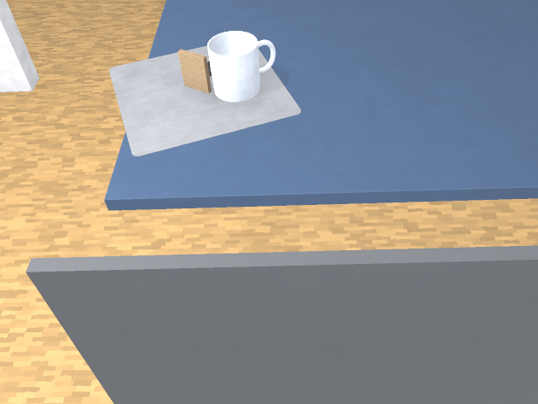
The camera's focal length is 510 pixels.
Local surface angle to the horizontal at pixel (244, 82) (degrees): 89 deg
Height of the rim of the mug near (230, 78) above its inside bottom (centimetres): 10 cm
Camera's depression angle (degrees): 46 deg
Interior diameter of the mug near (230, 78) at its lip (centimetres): 9 cm
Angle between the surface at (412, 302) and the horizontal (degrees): 90 deg
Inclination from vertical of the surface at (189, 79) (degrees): 0 deg
